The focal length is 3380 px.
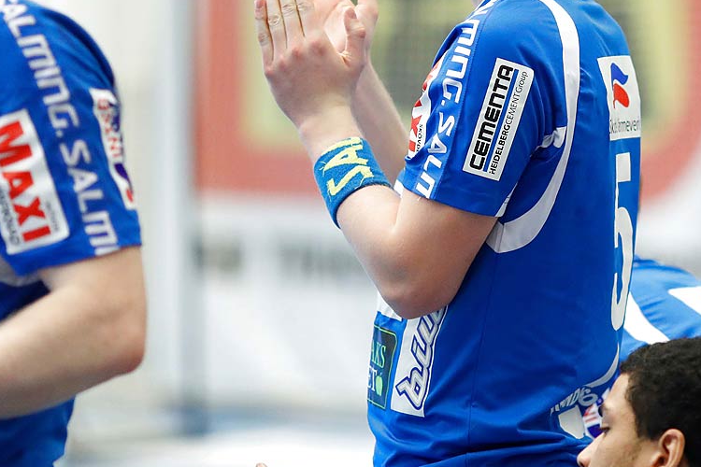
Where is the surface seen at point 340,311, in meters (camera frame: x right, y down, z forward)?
(-0.07, 0.53, 22.98)

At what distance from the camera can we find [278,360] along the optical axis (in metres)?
23.3

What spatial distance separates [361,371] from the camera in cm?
2265

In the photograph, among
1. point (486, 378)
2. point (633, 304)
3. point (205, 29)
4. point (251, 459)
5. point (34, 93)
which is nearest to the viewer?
point (34, 93)

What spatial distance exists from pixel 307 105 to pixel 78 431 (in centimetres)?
1561

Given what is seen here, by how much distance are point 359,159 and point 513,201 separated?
0.27m

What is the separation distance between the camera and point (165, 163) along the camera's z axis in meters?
23.7

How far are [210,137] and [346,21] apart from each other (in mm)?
18313

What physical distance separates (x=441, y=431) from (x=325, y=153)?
0.51 metres

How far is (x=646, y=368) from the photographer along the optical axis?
5719 millimetres

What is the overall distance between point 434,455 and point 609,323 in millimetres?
440

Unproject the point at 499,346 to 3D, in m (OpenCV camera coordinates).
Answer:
(0.25, 0.19, 5.68)

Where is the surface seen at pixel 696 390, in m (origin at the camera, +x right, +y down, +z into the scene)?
(0.57, 0.26, 5.58)

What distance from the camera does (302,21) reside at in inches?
230

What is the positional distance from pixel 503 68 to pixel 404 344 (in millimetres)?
594

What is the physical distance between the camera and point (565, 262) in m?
5.76

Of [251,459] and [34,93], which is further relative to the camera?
[251,459]

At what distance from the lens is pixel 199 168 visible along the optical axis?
24.0 m

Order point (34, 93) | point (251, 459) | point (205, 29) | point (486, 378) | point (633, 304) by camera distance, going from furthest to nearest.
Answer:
point (205, 29) > point (251, 459) > point (633, 304) > point (486, 378) > point (34, 93)

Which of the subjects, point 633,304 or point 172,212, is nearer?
point 633,304

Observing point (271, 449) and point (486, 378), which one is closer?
point (486, 378)

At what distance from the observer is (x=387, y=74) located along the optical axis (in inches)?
930

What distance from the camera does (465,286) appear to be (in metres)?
5.71
